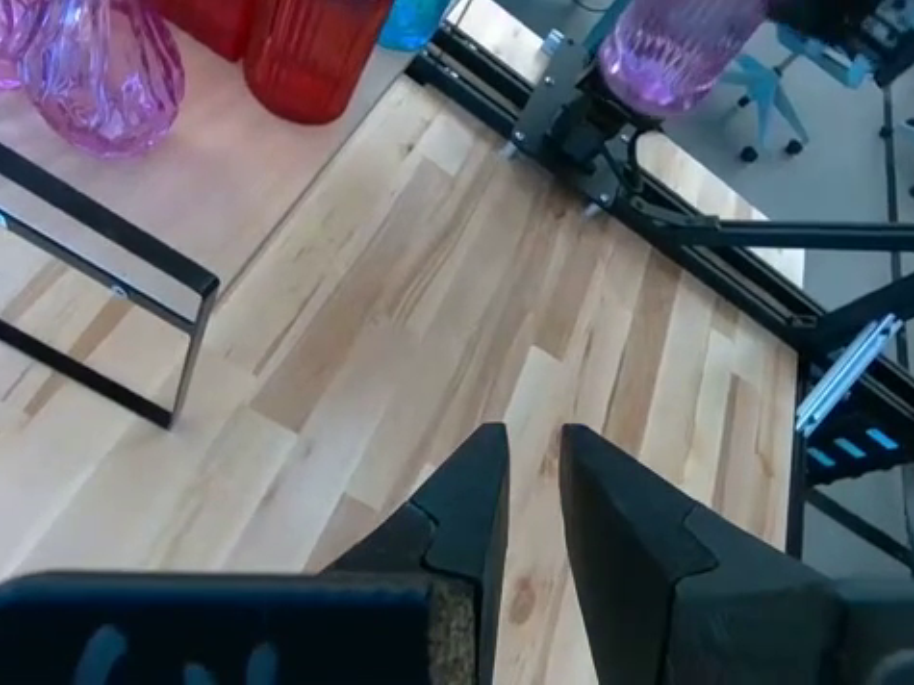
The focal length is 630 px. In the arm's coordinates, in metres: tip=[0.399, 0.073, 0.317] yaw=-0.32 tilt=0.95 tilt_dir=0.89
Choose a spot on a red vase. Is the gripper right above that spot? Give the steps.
Red vase: pixel (316, 27)
Spot straight below the gripper: (257, 620)
Gap right in the picture ~ -0.048 m (measured in the arm's xy plane; from this camera angle, the point appears right of the landing spot)
Gap up in the picture ~ 0.239 m
Picture right, in the arm's axes = (cos(yaw), sin(yaw)) = (cos(-0.32), sin(-0.32)) = (0.949, -0.315)
Picture up, in the arm's axes = (-sin(yaw), cos(yaw)) = (0.315, 0.949)
Move = gap right * picture right + gap up * picture up = -0.048 * (0.949, -0.315) + 0.239 * (0.315, 0.949) = (0.030, 0.242) m
Target = tip + move = (0.399, 0.073) + (0.030, 0.242) = (0.429, 0.315) m
Distance to move = sqrt(0.030**2 + 0.242**2) = 0.244 m
Lined up (within 0.02 m)? 0.244 >= 0.02, so no
